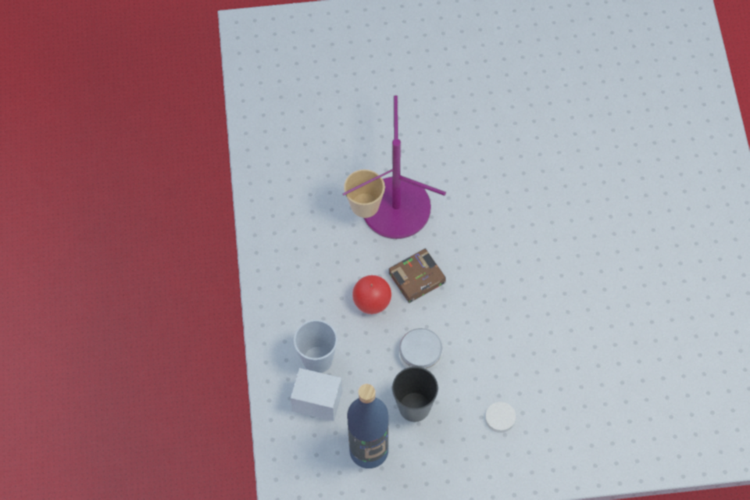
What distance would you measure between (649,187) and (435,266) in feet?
1.602

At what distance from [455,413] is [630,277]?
46.2cm

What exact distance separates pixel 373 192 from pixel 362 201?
2.8 cm

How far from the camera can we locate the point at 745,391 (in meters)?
3.250

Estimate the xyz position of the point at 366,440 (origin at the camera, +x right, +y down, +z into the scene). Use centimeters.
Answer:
(-1.5, 34.8, 304.7)

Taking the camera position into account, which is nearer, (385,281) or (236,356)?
(385,281)

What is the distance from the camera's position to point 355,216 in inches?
135.17

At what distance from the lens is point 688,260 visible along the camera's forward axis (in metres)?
3.380

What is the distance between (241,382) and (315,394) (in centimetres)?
112.7

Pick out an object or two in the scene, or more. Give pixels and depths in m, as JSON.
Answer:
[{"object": "can", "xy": [420, 349], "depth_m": 3.260}, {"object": "cap", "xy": [500, 417], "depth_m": 3.214}]

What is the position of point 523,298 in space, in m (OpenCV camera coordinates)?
(0.299, 0.096, 3.346)

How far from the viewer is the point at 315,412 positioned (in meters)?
3.215

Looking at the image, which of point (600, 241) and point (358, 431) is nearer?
point (358, 431)

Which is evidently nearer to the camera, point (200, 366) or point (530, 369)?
point (530, 369)

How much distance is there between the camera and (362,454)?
10.231ft

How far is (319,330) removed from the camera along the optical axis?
3.247m

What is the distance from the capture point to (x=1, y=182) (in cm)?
455.2

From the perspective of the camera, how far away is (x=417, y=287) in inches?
130.96
